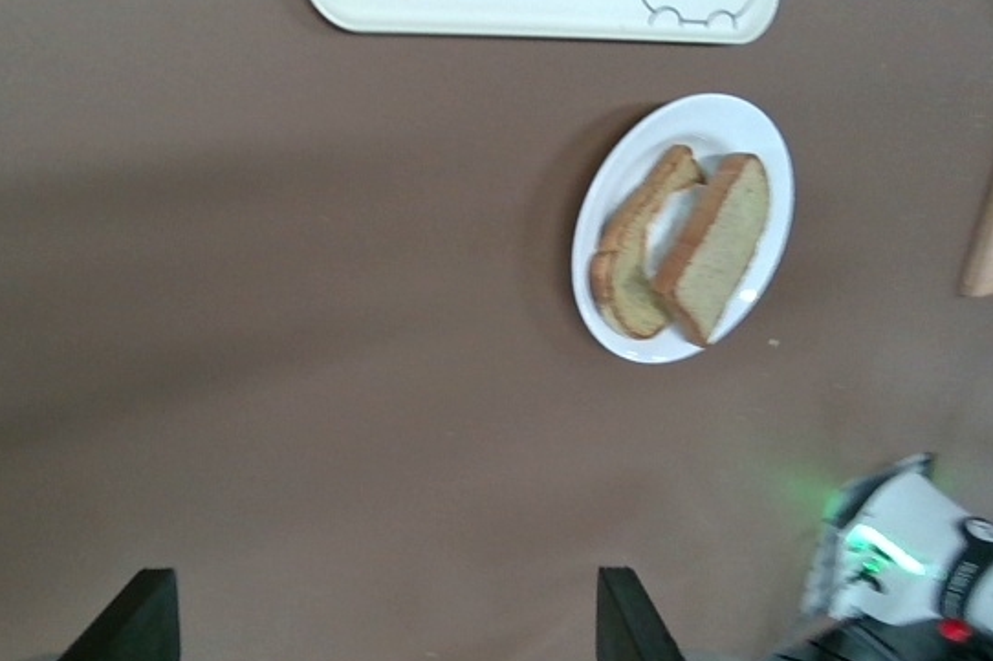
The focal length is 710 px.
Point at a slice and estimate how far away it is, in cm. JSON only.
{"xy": [708, 260], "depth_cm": 53.5}
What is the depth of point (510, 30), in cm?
47.7
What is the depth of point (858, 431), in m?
0.841
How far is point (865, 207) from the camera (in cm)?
70.2
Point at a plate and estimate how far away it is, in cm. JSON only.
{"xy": [715, 127], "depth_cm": 55.4}
